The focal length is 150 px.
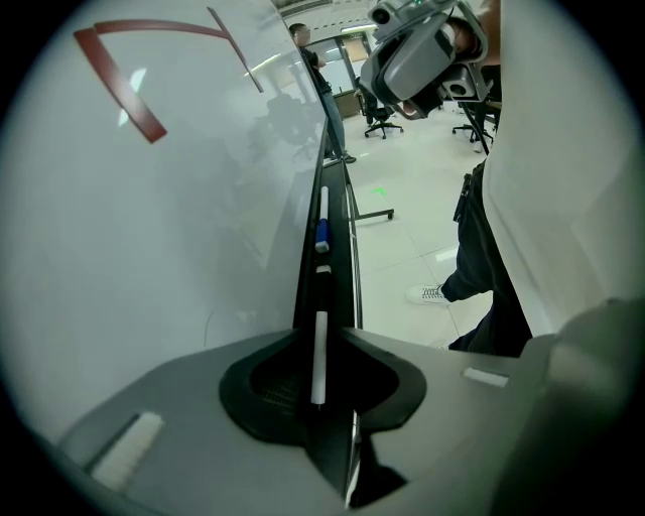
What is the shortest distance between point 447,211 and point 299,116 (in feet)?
4.662

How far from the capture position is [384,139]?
2.048m

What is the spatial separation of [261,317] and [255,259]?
0.035 metres

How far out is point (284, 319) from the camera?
10.1cm

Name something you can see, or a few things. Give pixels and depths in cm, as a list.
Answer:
- slim whiteboard marker (317, 358): 10.2 cm
- narrow black ledge (339, 227): 16.7 cm

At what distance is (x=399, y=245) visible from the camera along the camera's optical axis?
1.062 meters

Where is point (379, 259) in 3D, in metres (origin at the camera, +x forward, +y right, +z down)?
(1.057, 0.401, 0.035)

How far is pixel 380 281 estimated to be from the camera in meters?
0.971

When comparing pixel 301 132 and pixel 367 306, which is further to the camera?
pixel 367 306

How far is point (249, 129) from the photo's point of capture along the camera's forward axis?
0.089 metres

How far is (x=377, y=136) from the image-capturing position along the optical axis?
2.179m

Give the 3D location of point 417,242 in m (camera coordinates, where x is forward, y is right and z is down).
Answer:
(1.023, 0.698, -0.091)

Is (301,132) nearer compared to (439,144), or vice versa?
(301,132)

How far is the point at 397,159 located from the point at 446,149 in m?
0.860

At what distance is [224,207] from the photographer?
0.069 m

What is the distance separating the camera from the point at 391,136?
2.060 meters

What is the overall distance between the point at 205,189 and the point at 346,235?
5.01 inches

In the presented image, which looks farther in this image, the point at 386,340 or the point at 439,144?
the point at 439,144
